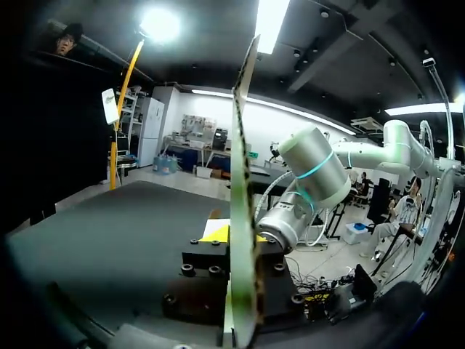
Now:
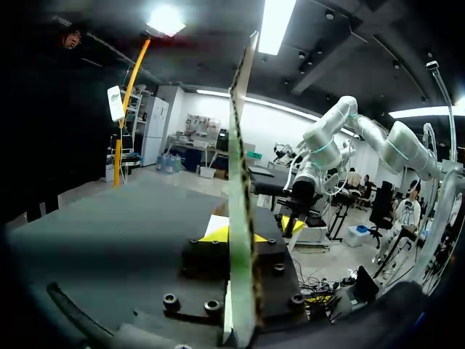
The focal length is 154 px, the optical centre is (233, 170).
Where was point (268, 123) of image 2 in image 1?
[264, 122]
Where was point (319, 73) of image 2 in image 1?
[314, 71]
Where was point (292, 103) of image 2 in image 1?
[288, 102]
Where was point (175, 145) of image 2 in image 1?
[171, 145]
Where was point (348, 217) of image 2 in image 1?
[345, 214]
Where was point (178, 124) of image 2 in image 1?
[174, 125]
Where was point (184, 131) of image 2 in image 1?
[180, 132]
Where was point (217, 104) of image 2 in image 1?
[213, 104]
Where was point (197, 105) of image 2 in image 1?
[192, 105]
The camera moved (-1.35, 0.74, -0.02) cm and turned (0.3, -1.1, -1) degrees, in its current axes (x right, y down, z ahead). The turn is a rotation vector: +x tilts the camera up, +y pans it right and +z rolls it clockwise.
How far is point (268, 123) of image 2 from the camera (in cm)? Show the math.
Same point in image 1: (264, 122)
Lens distortion: small
With the camera's turn undone = (264, 122) rotated by (-0.3, 1.1, 1) degrees = (268, 123)
Disparity in x = 268 − 268 = 0 px, too small to triangulate
Estimated depth ≈ 472.8 cm
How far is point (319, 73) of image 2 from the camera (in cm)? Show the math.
Same point in image 1: (314, 71)
Lens distortion: too large to triangulate
Estimated depth ≈ 239.0 cm
